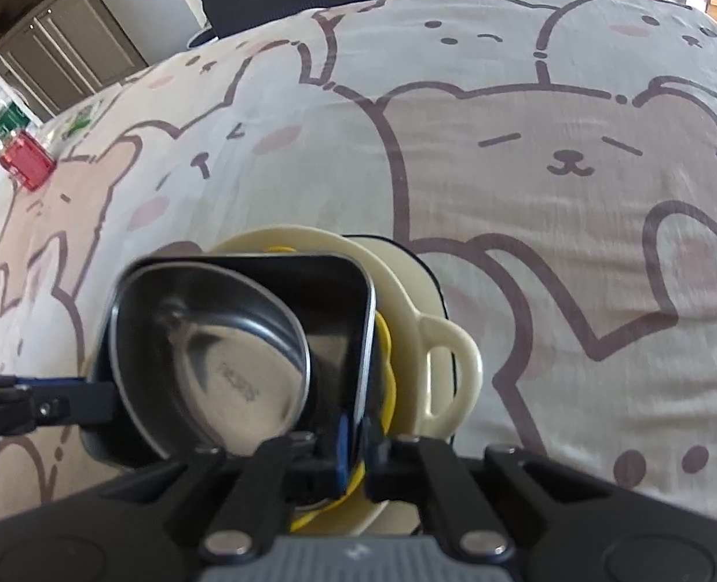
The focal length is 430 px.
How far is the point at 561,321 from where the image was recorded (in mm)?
235

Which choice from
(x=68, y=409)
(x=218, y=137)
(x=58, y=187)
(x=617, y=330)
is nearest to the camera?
(x=68, y=409)

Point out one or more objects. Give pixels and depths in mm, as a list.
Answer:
- cream two-handled dish (408, 352): 187 mm
- red box (26, 158): 473 mm
- black square bowl (332, 297): 168 mm
- steel bowl (235, 366): 184 mm

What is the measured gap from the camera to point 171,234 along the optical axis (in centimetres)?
35.8

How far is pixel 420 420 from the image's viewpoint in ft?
0.559

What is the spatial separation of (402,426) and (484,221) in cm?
16.5

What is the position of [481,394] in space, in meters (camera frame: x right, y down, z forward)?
(0.069, 0.057, 0.229)

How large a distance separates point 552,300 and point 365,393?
151 mm

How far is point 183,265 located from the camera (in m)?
0.181

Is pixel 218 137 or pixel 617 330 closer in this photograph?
pixel 617 330

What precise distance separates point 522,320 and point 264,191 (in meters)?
0.228

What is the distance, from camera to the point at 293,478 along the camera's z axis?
8.6 cm

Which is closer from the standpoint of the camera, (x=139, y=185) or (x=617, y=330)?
(x=617, y=330)

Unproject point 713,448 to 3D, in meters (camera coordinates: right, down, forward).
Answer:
(0.204, 0.085, 0.171)

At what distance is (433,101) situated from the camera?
35.2 cm

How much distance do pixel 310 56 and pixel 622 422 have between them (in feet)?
1.518

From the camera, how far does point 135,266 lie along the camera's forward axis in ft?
0.628

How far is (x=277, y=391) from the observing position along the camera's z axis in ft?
0.574
